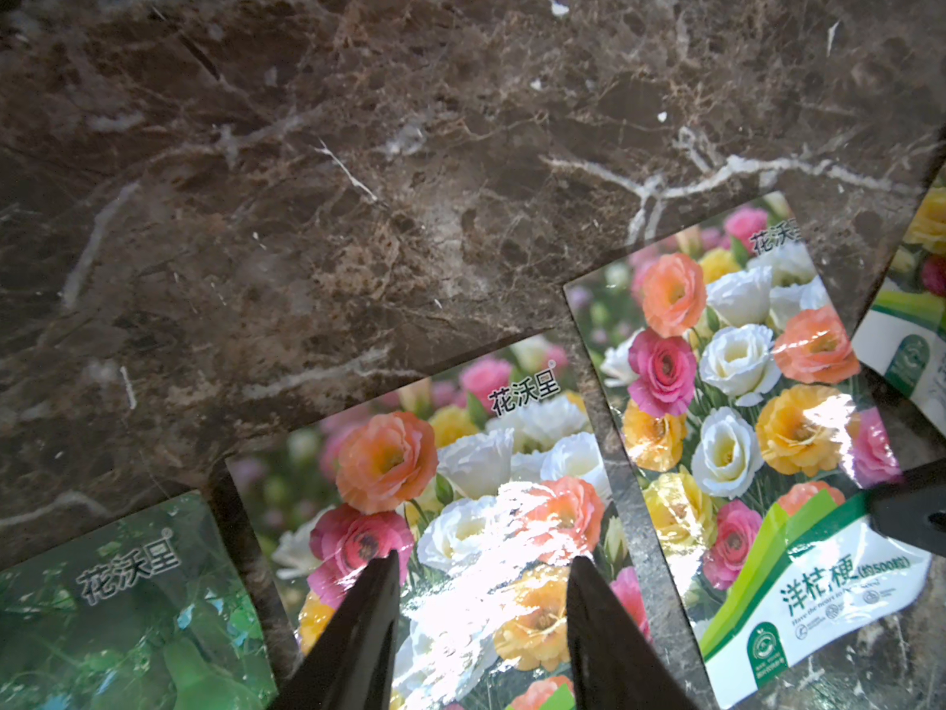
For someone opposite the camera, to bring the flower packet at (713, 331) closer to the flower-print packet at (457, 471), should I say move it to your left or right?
right
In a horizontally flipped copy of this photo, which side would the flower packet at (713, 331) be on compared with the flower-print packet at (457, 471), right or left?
left
